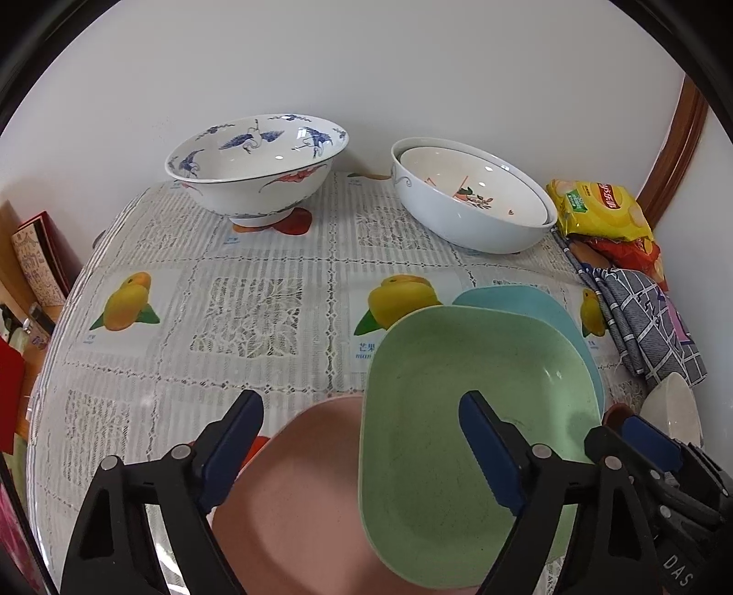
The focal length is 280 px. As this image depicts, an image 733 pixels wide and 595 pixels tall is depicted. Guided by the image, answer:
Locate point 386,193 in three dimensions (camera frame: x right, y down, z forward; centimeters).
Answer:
(3.0, -15.5, 32.7)

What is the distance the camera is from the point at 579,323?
9.63 inches

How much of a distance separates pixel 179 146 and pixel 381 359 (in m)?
0.290

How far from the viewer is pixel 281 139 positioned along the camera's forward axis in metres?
0.282

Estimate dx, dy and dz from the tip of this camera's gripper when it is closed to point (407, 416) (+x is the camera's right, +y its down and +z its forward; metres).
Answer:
(0.023, 0.015, 0.005)

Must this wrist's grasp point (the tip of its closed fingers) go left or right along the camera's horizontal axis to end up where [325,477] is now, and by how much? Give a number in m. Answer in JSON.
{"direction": "left", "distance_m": 0.020}

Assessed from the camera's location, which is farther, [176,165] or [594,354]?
[594,354]

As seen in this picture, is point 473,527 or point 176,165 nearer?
point 473,527

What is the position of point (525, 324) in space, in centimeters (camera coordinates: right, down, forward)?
(9.8, 0.4, 14.9)

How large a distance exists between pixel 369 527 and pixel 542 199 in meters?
0.361

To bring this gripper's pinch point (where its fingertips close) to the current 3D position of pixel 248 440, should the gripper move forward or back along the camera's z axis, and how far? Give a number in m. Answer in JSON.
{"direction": "back", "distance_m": 0.040}

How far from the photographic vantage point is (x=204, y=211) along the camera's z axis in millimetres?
270

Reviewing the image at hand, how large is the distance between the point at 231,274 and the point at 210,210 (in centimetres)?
6.3

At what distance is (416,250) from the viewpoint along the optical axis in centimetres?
26.6

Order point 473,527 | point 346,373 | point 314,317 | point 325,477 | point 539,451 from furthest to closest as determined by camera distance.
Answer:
point 314,317
point 346,373
point 325,477
point 473,527
point 539,451

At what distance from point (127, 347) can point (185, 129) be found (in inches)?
11.81

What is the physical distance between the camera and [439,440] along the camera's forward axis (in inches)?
5.21

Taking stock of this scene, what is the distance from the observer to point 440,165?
31.9 centimetres

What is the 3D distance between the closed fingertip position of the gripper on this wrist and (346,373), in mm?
56

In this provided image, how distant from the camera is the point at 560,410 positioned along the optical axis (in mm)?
135

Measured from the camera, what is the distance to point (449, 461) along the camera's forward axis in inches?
5.01

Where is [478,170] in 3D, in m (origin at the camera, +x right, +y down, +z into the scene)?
(0.156, -0.199, 0.319)

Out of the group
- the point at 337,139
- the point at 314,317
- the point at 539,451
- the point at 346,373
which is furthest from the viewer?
the point at 337,139

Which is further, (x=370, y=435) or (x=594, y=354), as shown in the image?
(x=594, y=354)

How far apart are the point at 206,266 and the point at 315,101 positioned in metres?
0.243

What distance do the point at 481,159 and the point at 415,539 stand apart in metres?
0.406

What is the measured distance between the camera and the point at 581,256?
30.4 cm
